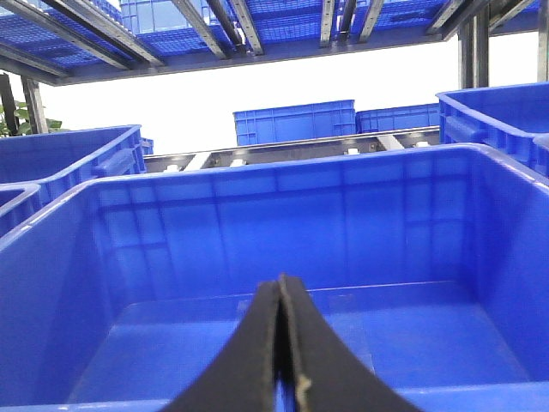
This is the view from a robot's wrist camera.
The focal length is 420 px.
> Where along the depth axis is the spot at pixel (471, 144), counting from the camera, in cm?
43 centimeters
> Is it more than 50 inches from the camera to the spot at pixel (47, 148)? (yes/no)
no
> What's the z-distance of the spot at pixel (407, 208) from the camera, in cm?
45 centimeters
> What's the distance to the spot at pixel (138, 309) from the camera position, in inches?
20 inches
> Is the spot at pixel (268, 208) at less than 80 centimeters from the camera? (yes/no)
yes
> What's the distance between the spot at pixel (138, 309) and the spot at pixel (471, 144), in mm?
411 millimeters
